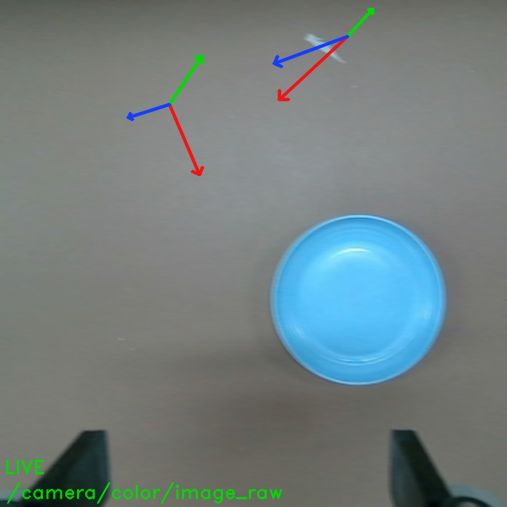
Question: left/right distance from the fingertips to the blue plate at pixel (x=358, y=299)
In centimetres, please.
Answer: 10.1 to the right

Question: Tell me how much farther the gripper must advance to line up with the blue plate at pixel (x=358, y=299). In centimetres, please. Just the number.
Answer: 40.6

